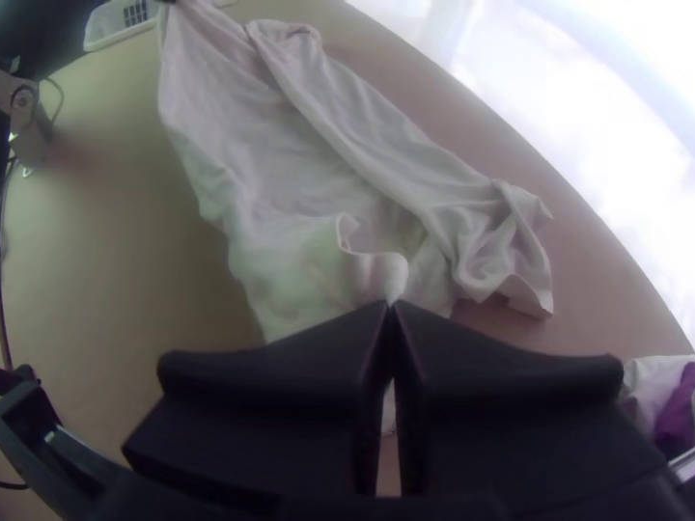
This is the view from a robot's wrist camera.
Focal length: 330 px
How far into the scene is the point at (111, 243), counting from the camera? 28.3 centimetres
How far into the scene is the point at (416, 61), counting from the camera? 49.1 centimetres
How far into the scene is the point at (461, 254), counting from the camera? 28.2 centimetres
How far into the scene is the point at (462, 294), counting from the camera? 28.4 centimetres
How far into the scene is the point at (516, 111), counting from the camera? 59.9 centimetres
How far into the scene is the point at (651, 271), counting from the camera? 47.6 centimetres
